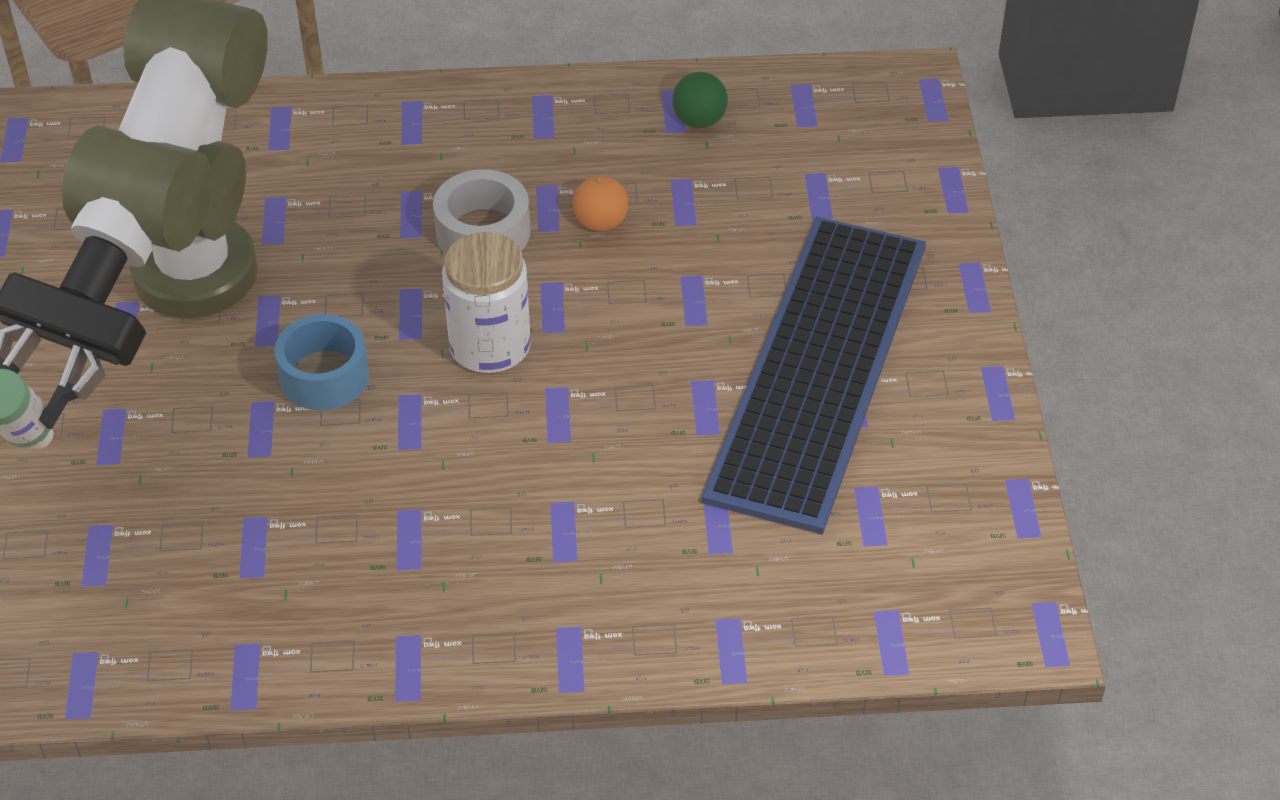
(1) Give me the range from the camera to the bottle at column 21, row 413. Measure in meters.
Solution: 2.20m.
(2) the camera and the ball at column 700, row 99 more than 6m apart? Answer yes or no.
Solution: No.
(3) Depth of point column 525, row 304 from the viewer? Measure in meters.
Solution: 2.42m.
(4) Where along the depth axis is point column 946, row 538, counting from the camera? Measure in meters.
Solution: 2.31m.
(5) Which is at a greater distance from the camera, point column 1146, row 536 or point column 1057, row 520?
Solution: Point column 1146, row 536.
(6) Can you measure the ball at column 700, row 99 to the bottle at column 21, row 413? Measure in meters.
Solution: 0.90m.
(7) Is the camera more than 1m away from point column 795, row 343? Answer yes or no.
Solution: Yes.
